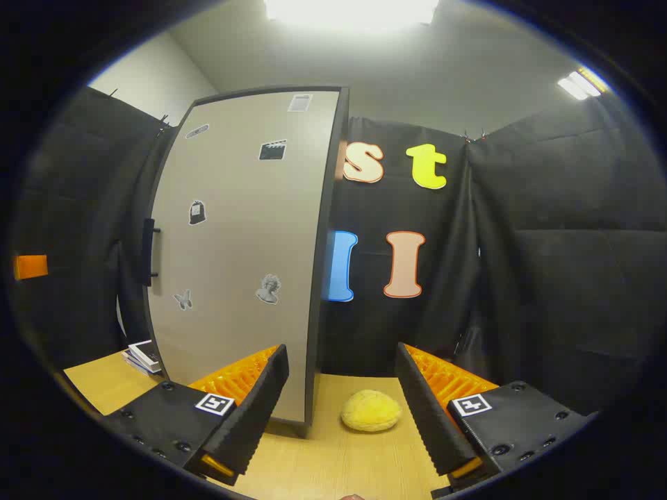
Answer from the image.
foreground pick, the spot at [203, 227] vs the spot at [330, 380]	The spot at [203, 227].
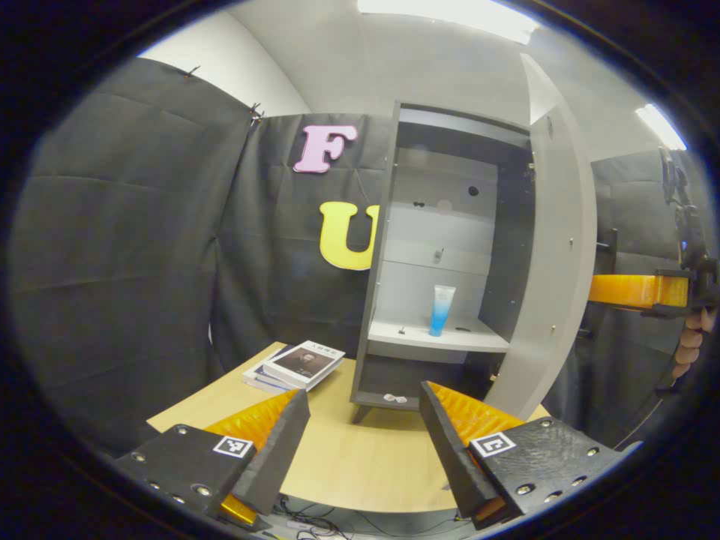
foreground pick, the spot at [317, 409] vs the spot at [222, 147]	The spot at [317, 409].
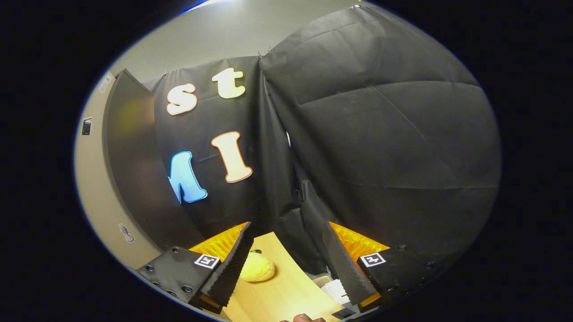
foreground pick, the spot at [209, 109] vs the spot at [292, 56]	The spot at [292, 56].
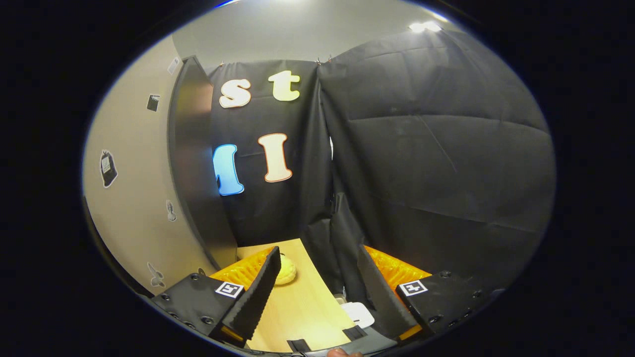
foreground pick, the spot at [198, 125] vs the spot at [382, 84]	The spot at [198, 125].
